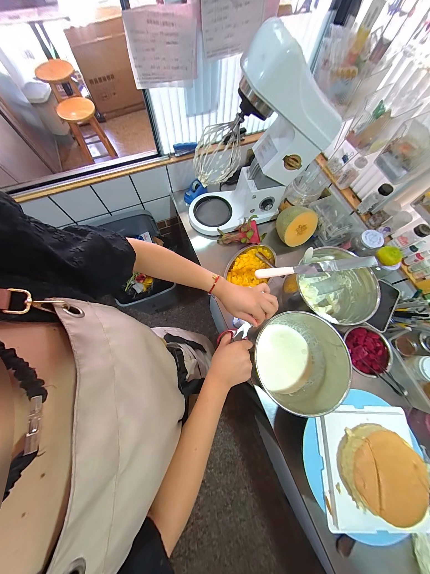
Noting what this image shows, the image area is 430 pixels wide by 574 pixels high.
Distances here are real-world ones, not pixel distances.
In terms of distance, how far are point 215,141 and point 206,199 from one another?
0.312 m

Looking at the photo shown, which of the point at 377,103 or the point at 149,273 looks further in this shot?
the point at 377,103

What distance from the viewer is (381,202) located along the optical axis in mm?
632

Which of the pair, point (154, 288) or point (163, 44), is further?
point (154, 288)

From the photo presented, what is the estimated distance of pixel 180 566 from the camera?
1029 millimetres

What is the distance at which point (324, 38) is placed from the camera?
56.6 centimetres

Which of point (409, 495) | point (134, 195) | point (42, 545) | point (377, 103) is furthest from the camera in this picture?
point (134, 195)

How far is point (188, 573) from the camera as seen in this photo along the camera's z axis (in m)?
1.014

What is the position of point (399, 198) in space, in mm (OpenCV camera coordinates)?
(600, -286, 594)

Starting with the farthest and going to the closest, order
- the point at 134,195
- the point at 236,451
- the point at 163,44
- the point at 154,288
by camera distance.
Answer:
the point at 236,451
the point at 154,288
the point at 134,195
the point at 163,44

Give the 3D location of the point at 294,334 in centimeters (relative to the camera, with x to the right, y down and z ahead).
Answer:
(25.9, 15.5, 59.9)

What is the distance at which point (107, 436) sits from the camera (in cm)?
15.7

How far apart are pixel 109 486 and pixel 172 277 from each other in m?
0.332

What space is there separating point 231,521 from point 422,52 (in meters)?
3.631

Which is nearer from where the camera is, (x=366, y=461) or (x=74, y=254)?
(x=74, y=254)

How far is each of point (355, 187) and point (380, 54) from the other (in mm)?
339

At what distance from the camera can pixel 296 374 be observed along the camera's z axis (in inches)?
22.15

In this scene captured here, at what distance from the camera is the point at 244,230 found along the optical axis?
27.94 inches

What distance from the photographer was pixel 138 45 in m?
0.474

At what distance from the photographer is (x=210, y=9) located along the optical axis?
46.7cm

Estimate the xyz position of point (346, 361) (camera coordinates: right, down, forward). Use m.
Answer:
(0.325, 0.184, 0.453)

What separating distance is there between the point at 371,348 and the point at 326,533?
512 mm

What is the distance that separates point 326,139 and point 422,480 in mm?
867
